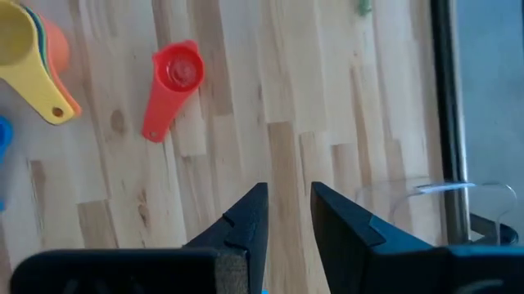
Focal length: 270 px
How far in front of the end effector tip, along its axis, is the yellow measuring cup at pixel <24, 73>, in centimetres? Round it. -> roughly 19 centimetres
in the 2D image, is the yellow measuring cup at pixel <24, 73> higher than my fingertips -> yes
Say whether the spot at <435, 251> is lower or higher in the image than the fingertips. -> lower
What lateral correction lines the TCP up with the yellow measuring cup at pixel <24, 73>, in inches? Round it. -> left by 10 inches
